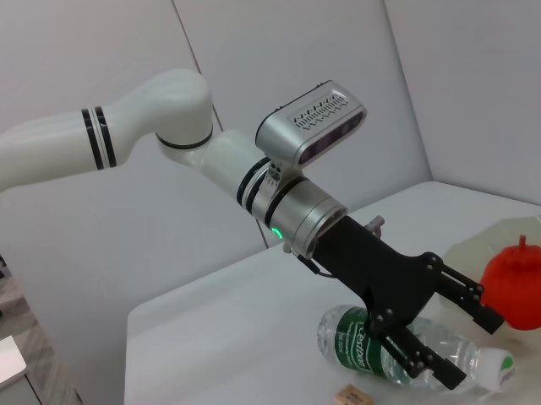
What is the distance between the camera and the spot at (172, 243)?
0.886 m.
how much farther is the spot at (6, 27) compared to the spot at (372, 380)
0.265 m.
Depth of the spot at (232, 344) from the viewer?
0.637 m.
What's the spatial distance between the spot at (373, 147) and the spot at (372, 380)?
0.549 m.
